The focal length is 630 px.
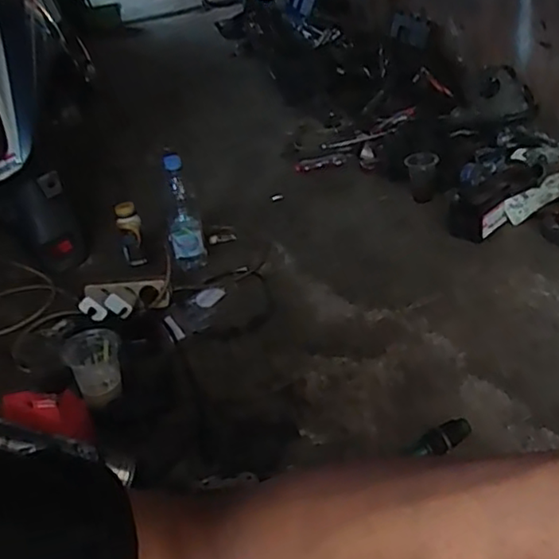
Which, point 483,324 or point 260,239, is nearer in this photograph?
point 483,324

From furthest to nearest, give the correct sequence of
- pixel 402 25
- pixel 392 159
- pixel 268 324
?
pixel 402 25, pixel 392 159, pixel 268 324

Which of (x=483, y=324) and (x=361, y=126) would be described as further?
(x=361, y=126)

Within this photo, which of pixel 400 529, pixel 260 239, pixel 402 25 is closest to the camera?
pixel 400 529

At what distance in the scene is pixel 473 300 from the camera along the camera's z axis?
1.045m

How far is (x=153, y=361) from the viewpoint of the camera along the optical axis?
1091 millimetres

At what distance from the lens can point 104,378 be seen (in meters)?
1.009

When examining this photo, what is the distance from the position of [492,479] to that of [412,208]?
46.96 inches

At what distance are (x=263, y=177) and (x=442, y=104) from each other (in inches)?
22.04

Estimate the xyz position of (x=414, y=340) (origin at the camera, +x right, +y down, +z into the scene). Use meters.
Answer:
(0.223, 0.101, 1.037)

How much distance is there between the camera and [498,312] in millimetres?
1024

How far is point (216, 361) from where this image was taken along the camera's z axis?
1.094m

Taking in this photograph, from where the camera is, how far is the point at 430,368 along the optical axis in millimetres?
1011

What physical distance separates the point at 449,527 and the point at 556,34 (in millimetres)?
1428

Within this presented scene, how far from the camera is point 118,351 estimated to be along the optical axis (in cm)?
103.6

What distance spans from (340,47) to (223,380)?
1.482m

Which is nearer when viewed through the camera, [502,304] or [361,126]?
[502,304]

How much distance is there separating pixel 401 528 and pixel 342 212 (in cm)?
122.6

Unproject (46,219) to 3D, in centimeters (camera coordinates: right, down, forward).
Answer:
(-50.8, -13.2, 139.1)

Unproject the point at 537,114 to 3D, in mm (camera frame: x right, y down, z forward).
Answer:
(633, -405, 1519)

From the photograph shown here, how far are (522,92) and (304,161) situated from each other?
572 millimetres

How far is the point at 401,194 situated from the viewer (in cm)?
143.3

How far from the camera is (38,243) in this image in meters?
1.418
